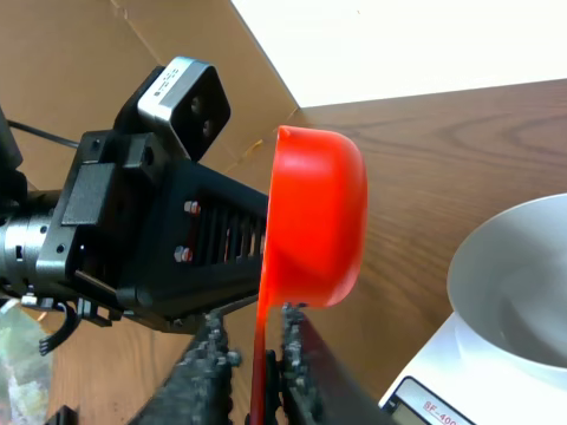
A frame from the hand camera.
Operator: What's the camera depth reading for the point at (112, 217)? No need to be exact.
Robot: About 138 mm.
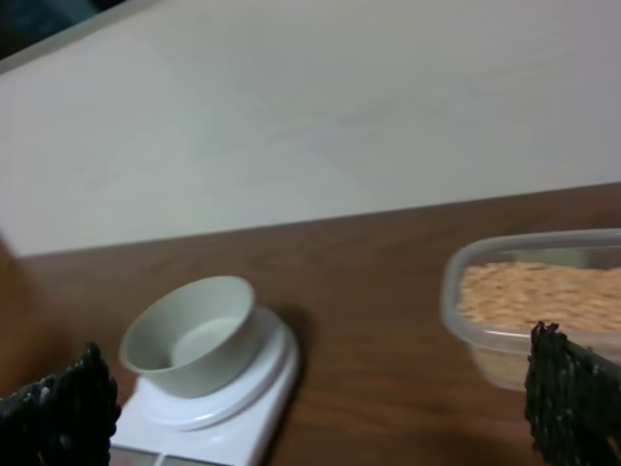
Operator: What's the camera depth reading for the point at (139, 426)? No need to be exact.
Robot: About 356 mm.
